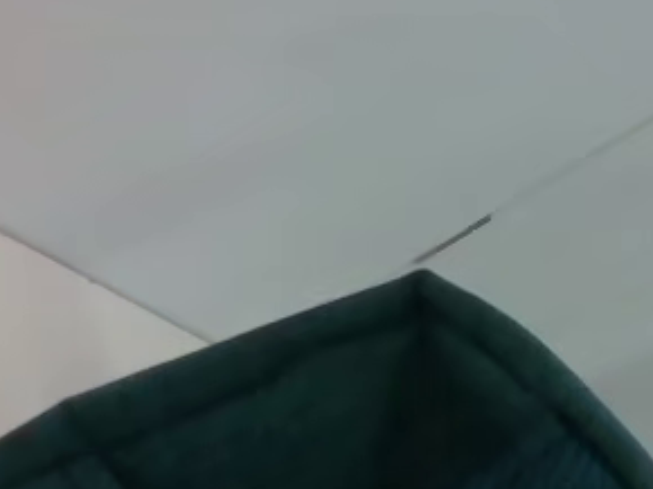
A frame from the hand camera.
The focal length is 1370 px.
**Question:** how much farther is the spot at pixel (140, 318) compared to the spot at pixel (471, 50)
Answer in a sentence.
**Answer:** From the camera, the spot at pixel (140, 318) is more distant than the spot at pixel (471, 50) by 81 mm.

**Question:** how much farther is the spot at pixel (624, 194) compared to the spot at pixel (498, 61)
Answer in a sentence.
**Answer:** From the camera, the spot at pixel (624, 194) is more distant than the spot at pixel (498, 61) by 138 mm.

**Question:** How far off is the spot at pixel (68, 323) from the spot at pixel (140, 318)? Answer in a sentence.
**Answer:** The vector from the spot at pixel (140, 318) to the spot at pixel (68, 323) has a length of 65 mm.

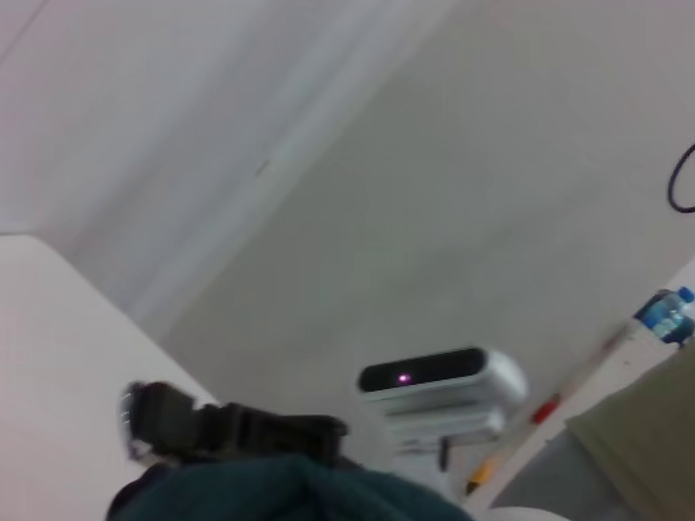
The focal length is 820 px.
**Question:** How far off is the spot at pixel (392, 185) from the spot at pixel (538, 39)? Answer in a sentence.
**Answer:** The vector from the spot at pixel (538, 39) to the spot at pixel (392, 185) has a length of 369 mm.

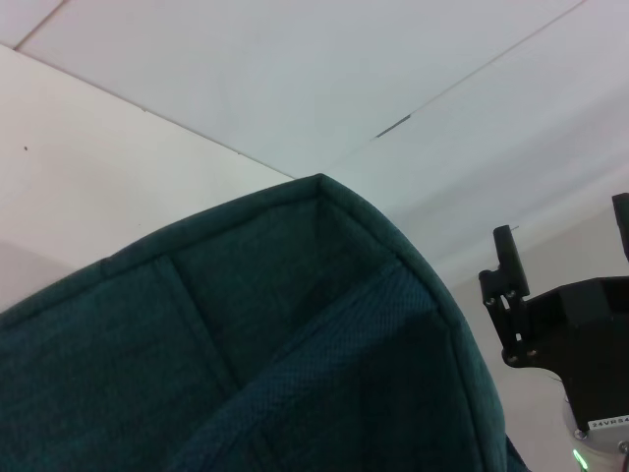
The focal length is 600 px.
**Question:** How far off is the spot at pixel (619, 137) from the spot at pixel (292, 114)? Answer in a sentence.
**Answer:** The vector from the spot at pixel (292, 114) to the spot at pixel (619, 137) has a length of 662 mm.

